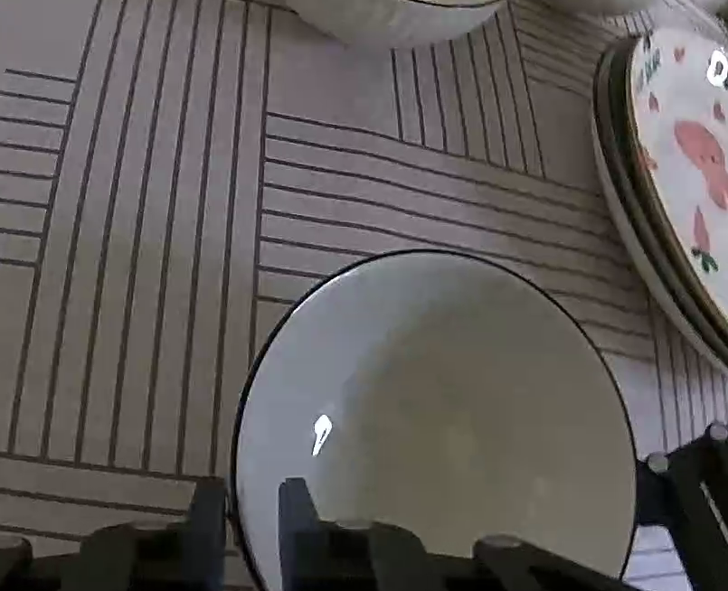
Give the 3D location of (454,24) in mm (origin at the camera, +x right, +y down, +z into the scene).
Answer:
(36, -101, 239)

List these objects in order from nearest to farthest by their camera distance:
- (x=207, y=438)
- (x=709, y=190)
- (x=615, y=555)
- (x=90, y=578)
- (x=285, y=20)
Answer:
(x=90, y=578), (x=615, y=555), (x=207, y=438), (x=285, y=20), (x=709, y=190)

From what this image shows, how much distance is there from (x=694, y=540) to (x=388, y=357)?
11.9 centimetres

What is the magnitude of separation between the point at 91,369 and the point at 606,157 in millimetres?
220

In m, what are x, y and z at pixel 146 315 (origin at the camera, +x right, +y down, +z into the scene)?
(-0.073, 0.006, 0.220)

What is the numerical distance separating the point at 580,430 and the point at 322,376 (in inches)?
3.19

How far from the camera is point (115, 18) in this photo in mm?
252

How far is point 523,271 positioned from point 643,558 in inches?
5.00

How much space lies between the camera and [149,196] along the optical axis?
0.763 ft

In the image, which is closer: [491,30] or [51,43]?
[51,43]

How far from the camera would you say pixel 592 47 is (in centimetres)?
36.2

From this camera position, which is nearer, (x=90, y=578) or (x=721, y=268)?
(x=90, y=578)

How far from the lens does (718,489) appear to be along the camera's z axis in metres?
0.204

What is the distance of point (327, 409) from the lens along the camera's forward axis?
19.3 cm

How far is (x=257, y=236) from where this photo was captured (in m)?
0.241

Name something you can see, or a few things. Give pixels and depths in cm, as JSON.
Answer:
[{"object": "striped mat", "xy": [104, 187], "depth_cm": 22.7}]

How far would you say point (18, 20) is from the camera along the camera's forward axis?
23.5 centimetres

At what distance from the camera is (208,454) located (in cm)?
21.2
